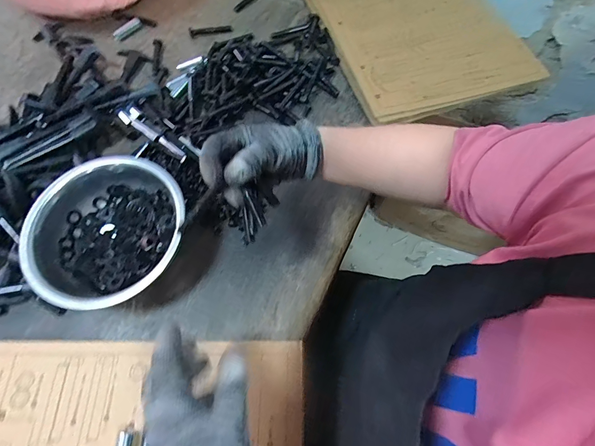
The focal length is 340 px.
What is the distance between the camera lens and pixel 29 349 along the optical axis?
37.8cm

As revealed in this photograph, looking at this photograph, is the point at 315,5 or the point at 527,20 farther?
the point at 527,20

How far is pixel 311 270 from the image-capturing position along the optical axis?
0.430m

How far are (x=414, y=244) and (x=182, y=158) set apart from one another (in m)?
0.993

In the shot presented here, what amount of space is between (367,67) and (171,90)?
1.064 feet

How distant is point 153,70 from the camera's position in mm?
572

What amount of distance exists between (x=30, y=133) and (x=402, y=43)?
0.606 metres

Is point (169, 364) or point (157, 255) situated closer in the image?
point (169, 364)

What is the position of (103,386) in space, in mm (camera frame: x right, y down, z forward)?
(-201, 170, 366)

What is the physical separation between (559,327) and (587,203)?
72 millimetres

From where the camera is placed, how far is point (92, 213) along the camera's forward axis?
1.492ft

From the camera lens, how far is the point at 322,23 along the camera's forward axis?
617mm

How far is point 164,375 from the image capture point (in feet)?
0.827

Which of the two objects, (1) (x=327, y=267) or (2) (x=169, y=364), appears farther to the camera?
(1) (x=327, y=267)

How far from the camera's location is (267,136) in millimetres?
319

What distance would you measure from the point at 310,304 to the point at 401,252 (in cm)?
87.7

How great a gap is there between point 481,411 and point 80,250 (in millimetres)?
449

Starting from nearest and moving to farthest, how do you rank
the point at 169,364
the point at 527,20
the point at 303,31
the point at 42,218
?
the point at 169,364 → the point at 42,218 → the point at 303,31 → the point at 527,20

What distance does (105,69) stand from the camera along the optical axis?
1.911ft

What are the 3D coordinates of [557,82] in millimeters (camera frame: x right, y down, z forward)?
(726, -391, 898)

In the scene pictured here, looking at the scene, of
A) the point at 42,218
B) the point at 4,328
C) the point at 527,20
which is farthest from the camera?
the point at 527,20

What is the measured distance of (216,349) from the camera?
0.373 meters

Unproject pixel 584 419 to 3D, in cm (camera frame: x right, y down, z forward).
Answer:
(13.1, 9.0, 15.1)
